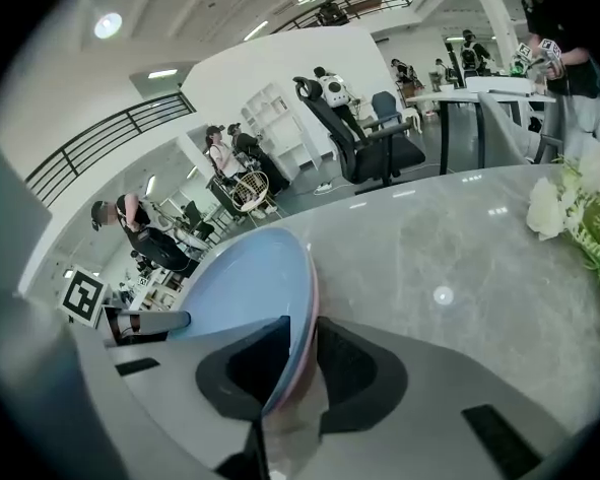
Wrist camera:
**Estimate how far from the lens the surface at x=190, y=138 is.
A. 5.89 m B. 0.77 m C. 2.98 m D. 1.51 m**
C

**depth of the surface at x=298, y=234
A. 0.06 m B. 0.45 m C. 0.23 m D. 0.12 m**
C

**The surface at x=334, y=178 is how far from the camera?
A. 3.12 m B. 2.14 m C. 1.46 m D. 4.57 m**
B

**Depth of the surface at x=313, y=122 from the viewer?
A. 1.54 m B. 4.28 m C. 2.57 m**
C

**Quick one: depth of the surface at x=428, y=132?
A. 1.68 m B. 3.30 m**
A

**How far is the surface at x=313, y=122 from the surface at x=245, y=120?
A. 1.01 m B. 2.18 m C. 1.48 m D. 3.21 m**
C

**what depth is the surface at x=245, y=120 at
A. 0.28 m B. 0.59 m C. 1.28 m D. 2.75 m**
D

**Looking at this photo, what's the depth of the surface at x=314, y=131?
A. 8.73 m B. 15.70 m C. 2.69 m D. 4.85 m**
C

